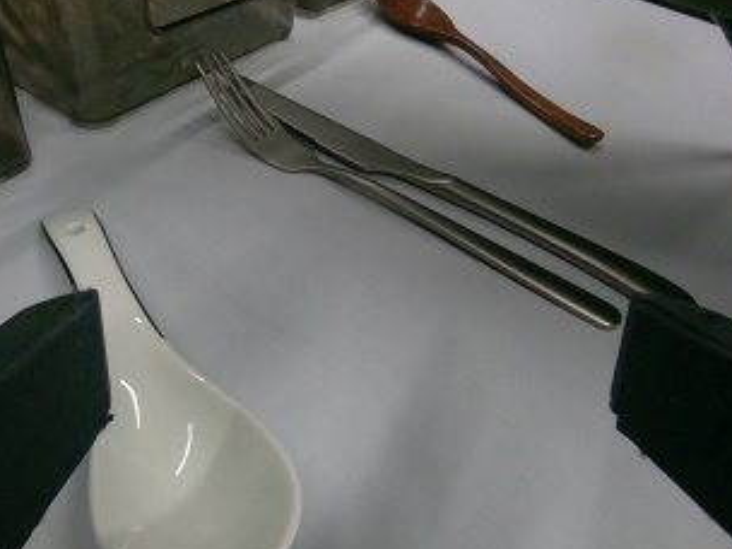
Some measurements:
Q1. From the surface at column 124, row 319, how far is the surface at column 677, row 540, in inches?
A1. 6.3 in.

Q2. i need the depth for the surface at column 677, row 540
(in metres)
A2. 0.149 m.

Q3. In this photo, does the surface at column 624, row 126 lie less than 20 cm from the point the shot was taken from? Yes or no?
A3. No.

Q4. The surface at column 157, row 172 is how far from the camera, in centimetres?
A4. 19.7 cm.

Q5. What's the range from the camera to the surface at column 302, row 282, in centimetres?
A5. 17.8 cm.

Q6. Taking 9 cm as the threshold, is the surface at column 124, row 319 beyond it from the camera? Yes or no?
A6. Yes.

